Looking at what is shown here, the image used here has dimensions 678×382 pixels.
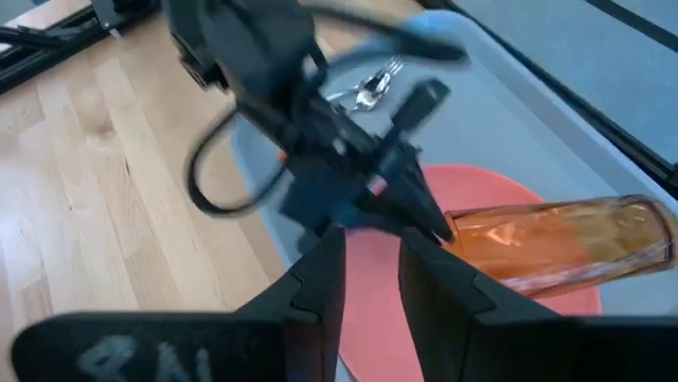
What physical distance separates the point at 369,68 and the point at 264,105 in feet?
0.810

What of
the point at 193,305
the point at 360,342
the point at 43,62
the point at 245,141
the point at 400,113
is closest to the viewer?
the point at 400,113

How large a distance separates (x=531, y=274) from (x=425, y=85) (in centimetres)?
16.1

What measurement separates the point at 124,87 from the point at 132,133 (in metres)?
0.097

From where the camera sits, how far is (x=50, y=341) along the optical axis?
35 mm

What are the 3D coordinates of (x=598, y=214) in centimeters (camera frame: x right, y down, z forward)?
(19.5, 1.7, 25.7)

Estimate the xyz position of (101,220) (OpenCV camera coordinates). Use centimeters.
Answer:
(-30.3, 3.6, 44.2)

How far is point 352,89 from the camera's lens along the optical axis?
0.459m

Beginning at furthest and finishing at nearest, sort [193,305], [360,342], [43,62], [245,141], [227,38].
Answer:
[43,62] → [245,141] → [193,305] → [360,342] → [227,38]

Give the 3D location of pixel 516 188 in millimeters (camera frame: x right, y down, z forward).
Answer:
(184, -4, 355)

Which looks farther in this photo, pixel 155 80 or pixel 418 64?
pixel 155 80

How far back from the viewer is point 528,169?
37.8cm

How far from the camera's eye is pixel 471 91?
0.430 meters

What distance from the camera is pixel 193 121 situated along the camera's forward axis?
48.7 cm

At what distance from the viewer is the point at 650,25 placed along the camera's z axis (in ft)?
1.459

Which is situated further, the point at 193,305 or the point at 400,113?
the point at 193,305

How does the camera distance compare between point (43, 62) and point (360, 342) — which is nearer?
point (360, 342)

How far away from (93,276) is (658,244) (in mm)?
553

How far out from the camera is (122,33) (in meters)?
0.592

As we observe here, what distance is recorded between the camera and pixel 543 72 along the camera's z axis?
409 millimetres

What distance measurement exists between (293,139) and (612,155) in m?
0.321

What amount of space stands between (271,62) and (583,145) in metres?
0.338

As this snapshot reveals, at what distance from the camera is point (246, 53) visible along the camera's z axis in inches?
8.52
